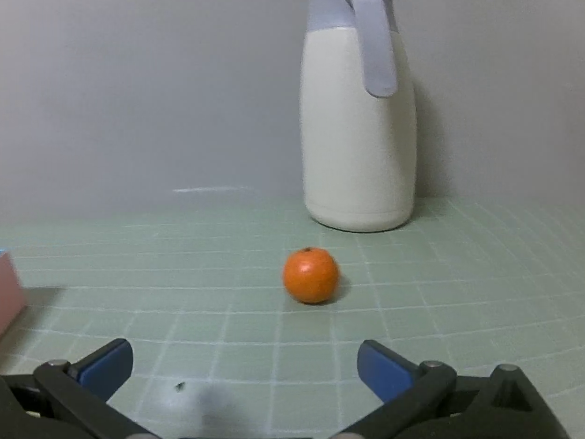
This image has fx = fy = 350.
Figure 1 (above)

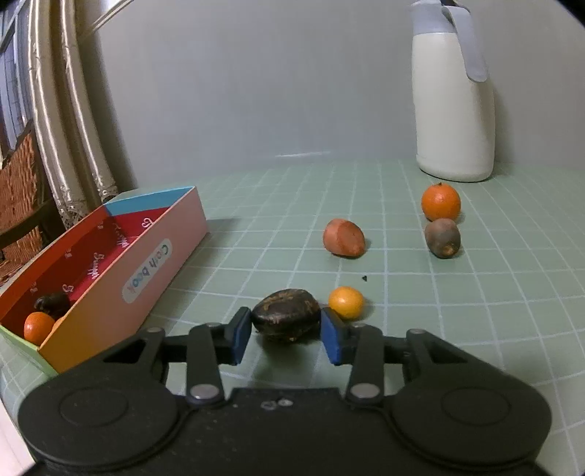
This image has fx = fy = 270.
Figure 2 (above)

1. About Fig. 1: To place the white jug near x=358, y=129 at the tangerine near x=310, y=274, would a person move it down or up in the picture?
down
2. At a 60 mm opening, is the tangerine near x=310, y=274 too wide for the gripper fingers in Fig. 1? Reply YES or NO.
NO.
